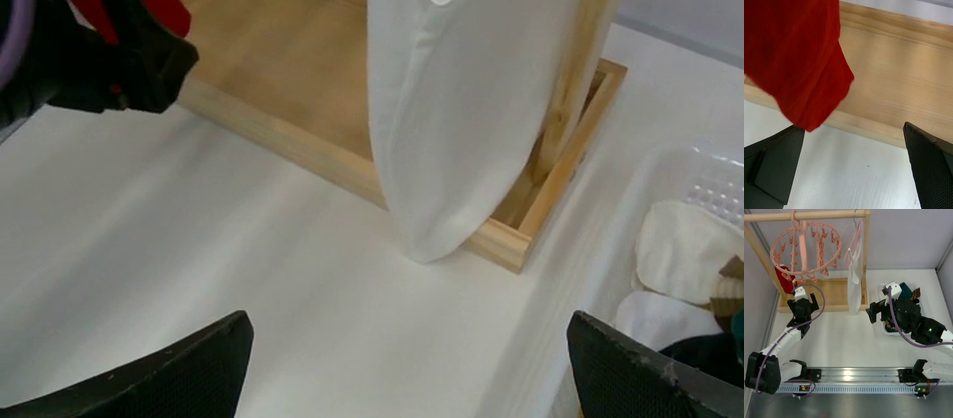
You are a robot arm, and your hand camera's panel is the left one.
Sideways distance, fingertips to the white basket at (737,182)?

right by 0.260 metres

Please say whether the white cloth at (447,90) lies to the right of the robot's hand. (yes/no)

yes

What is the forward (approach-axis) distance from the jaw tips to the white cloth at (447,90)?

0.198 metres

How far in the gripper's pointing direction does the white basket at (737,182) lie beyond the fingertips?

0.227 metres

